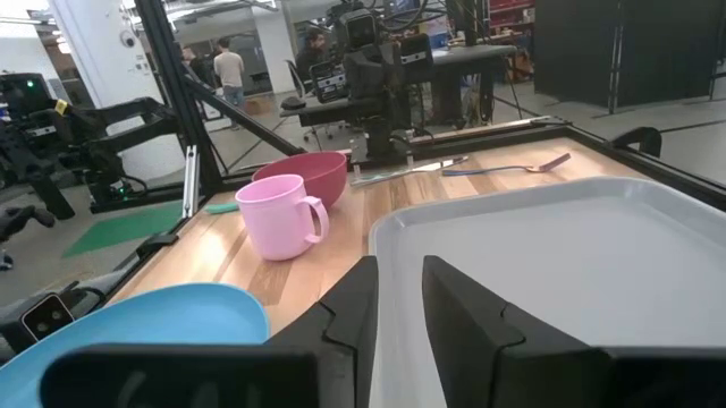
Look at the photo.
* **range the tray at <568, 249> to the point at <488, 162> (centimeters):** 30.8
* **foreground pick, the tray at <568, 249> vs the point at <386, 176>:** tray at <568, 249>
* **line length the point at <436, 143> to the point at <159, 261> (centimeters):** 55.6
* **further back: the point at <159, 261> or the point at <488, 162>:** point at <488, 162>
